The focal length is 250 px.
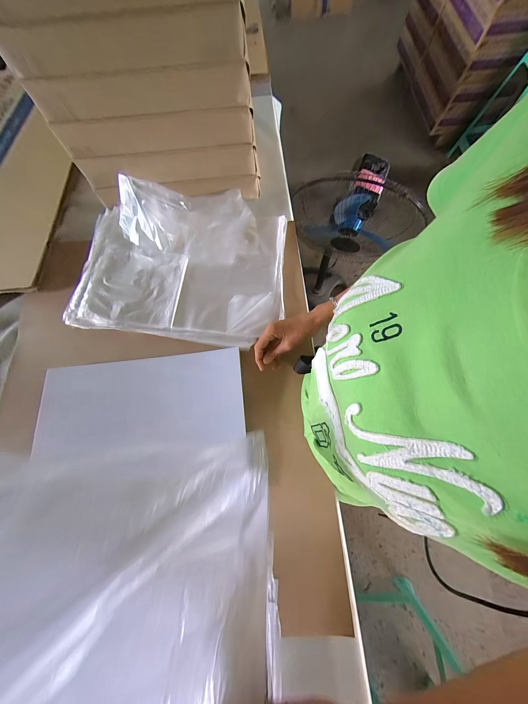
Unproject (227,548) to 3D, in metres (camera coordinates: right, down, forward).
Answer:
(-0.041, 0.221, 0.284)

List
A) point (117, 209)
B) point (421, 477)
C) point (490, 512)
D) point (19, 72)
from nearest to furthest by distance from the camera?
point (490, 512) < point (421, 477) < point (19, 72) < point (117, 209)

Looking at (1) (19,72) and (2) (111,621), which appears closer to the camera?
(2) (111,621)

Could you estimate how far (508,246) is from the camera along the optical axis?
14.0 cm

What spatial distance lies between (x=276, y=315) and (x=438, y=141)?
259.2 centimetres

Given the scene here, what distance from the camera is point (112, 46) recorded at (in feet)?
1.286

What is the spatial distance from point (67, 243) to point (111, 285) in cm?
18.8

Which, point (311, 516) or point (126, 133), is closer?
point (311, 516)

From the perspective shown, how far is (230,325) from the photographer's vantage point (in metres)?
0.526

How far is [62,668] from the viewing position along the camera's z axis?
0.205 metres

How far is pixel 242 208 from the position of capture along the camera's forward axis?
2.064ft

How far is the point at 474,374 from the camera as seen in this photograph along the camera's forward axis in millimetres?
151

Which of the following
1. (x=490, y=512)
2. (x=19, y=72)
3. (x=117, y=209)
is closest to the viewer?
(x=490, y=512)

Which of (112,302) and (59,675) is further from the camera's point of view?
(112,302)

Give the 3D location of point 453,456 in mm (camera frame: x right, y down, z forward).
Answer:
(121, 67, 161)

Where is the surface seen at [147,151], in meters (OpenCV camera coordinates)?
(-0.247, -0.426, 0.538)

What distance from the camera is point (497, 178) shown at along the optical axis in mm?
152

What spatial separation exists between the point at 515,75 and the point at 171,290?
2601 millimetres

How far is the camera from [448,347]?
16.6 centimetres

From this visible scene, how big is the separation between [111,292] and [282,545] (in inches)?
23.36

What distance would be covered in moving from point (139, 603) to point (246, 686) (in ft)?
0.480

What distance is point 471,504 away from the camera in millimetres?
152

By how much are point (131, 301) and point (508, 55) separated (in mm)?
2700
